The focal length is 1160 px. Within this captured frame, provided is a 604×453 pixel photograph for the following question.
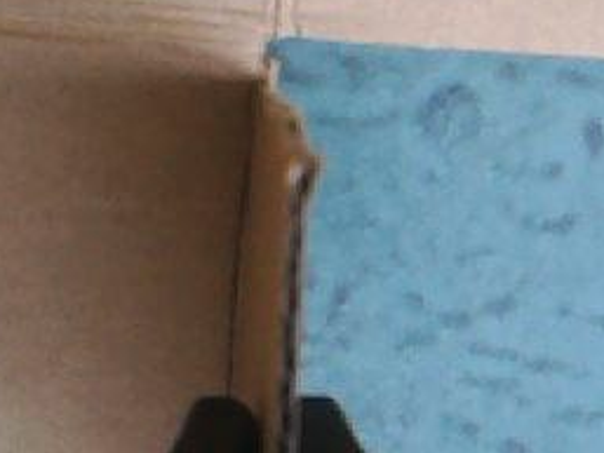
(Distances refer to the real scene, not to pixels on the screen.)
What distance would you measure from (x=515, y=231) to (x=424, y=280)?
16 millimetres

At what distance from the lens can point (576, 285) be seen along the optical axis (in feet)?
0.602

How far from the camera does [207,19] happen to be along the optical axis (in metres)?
0.153

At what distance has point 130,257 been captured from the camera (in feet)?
0.526

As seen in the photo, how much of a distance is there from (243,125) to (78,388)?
44 millimetres

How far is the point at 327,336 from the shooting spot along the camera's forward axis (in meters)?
0.173

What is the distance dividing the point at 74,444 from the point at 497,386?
2.59 inches

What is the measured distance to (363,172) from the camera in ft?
0.548

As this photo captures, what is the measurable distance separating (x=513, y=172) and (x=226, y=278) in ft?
0.150

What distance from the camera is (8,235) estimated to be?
0.501 feet

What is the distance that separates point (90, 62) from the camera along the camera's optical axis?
0.150 meters

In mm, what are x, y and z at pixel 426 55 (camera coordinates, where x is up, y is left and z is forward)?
(24, -18, 164)

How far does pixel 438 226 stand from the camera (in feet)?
0.568

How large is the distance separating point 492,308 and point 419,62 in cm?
4.1

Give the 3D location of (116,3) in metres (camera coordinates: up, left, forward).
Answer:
(0.029, 0.024, 0.149)

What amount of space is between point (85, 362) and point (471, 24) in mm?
72

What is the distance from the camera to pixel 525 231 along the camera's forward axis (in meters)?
0.178

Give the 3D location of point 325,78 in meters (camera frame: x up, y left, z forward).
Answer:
(0.021, -0.003, 0.161)
